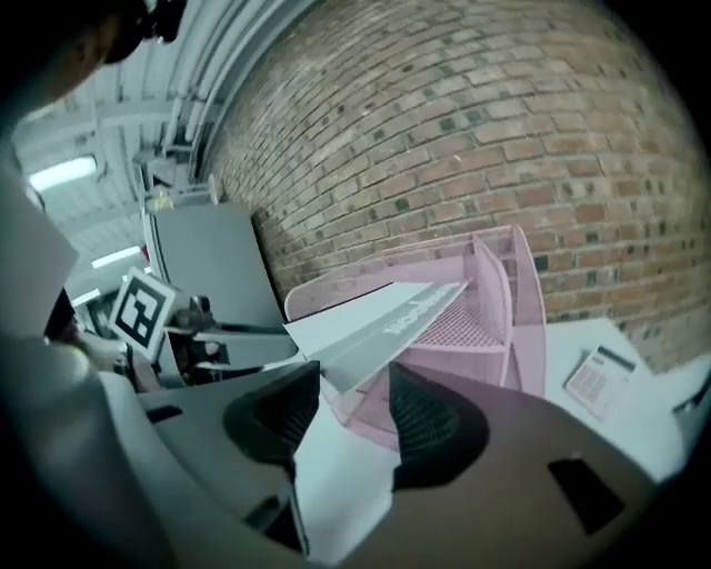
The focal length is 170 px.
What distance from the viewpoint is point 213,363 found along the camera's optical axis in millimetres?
111

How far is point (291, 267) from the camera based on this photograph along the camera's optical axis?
83.4 centimetres

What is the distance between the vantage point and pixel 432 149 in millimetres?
356

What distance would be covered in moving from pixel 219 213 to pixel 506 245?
1.129 metres

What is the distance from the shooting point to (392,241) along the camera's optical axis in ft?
1.680

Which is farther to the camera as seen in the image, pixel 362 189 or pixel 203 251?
pixel 203 251

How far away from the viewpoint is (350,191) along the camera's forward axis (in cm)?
52.7

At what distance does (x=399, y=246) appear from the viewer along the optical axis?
1.659ft

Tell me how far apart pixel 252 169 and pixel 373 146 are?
760 mm

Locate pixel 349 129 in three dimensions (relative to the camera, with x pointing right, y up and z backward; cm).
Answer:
(-1.9, 50.4, -44.4)

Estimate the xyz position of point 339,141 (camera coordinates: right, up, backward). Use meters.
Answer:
(-0.054, 0.481, -0.478)

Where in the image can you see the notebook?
(367, 328)

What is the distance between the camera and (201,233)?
0.600m

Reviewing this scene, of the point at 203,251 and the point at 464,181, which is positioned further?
the point at 203,251

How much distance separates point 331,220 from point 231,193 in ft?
3.227

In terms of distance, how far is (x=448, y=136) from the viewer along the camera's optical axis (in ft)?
1.053

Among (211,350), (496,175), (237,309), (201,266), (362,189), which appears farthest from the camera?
(237,309)

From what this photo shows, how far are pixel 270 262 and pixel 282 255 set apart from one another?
0.504 feet
